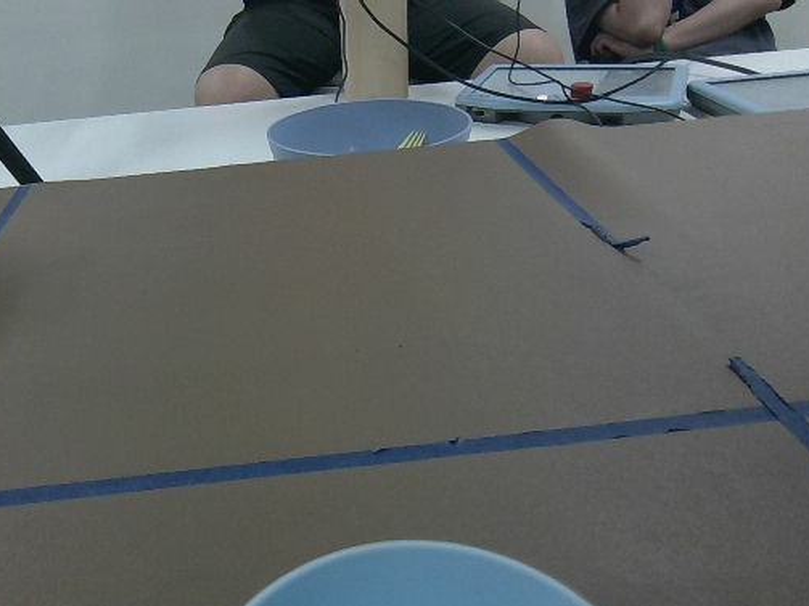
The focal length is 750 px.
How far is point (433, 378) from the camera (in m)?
0.345
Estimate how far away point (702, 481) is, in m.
0.277
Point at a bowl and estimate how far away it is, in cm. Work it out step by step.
Pixel: (372, 124)
Edge pixels: (267, 136), (469, 115)
Apparent size = √((469 − 267)² + (136 − 115)²) = 203 px
Real size ≈ 19.7 cm
Depth = focal length × real size ÷ apparent size = 750 × 19.7 ÷ 203 = 72.8 cm
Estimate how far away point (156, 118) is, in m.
1.192
